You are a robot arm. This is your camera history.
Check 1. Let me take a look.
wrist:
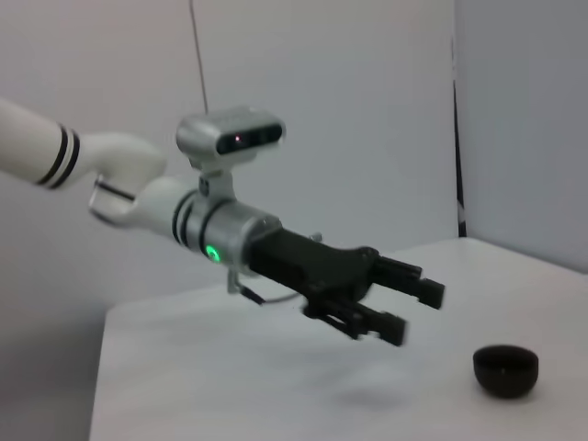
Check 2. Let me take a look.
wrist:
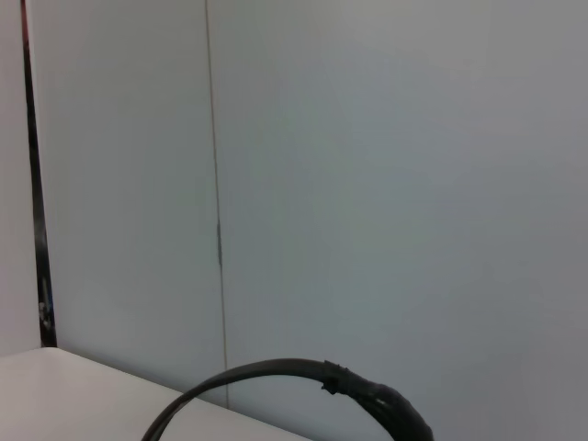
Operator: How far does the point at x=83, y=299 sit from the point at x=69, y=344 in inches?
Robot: approx. 3.6 inches
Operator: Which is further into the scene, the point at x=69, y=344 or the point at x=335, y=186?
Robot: the point at x=69, y=344
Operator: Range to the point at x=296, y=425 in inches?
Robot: approx. 22.8 inches
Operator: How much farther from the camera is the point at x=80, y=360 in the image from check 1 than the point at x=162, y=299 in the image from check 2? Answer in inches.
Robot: 4.2 inches
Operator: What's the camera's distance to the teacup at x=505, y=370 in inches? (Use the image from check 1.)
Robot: approx. 18.0 inches
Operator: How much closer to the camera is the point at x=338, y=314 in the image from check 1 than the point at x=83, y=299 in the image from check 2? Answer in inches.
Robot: 15.2 inches
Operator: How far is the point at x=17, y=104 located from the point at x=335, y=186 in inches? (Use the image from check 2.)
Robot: approx. 21.0 inches
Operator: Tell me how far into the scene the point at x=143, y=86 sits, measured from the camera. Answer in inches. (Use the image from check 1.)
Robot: approx. 29.8 inches
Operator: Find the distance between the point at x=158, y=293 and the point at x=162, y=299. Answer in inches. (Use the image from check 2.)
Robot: approx. 0.4 inches
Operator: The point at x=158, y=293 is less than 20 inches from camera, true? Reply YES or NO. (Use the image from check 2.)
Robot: NO
